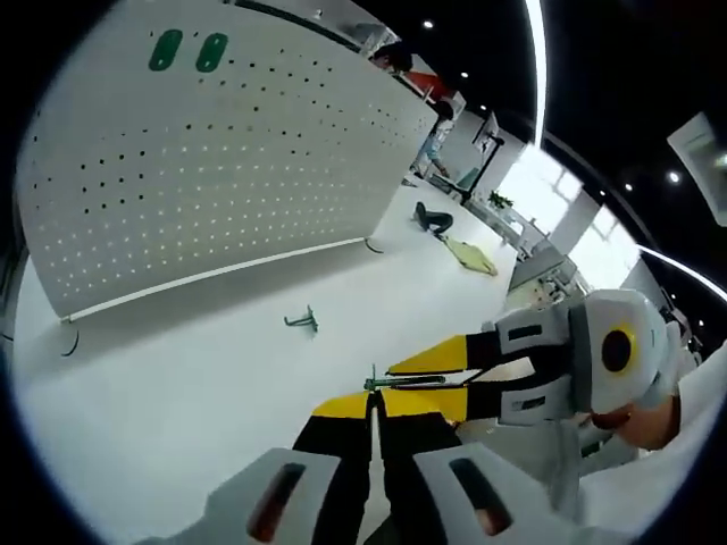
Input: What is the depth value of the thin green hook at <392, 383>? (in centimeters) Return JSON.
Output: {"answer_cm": 13.2}
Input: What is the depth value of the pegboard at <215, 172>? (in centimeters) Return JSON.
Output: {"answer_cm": 22.6}
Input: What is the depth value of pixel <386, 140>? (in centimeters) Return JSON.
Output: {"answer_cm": 40.3}
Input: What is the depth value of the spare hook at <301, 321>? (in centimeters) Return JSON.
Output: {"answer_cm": 34.8}
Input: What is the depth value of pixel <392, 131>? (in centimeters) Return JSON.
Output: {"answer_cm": 39.4}
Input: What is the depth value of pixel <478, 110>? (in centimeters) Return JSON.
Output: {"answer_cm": 422.2}
